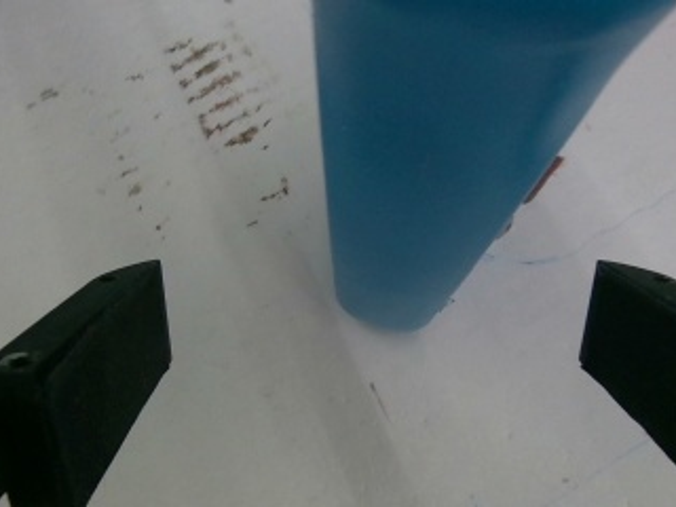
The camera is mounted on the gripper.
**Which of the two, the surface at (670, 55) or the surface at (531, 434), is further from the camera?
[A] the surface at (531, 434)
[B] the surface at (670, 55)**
B

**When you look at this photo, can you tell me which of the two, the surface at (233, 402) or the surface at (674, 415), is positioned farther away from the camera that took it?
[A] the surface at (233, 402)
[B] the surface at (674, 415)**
A

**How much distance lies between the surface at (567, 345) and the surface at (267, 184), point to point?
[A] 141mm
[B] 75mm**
A

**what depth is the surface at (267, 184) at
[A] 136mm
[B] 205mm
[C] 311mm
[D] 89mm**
B

